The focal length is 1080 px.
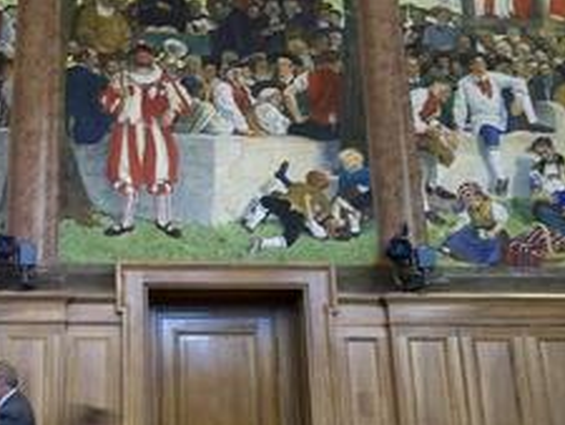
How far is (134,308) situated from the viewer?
7930 millimetres

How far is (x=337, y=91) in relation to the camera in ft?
29.3

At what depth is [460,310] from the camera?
325 inches

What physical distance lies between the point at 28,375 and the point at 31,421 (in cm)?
184

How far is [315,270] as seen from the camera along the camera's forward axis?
822 cm

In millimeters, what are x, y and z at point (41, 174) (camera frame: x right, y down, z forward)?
(-1887, -294, 8298)

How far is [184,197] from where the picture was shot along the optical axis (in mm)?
8446

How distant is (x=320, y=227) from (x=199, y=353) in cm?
136

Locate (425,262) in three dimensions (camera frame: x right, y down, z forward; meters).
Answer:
(1.08, 0.38, 8.31)

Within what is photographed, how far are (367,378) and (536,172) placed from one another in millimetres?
2256

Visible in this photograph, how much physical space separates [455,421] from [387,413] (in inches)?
19.9

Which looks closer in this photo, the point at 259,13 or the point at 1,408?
the point at 1,408

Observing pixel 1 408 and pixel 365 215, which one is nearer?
pixel 1 408

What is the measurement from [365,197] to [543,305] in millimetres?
1577

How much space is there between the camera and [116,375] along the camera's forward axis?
25.5 feet

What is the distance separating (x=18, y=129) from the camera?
8409mm

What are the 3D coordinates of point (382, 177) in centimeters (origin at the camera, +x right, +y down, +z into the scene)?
(80, -28, 867)

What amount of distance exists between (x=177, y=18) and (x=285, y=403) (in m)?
3.30

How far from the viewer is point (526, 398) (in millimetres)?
8136

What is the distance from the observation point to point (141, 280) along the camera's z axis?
316 inches

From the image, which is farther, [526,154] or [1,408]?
[526,154]
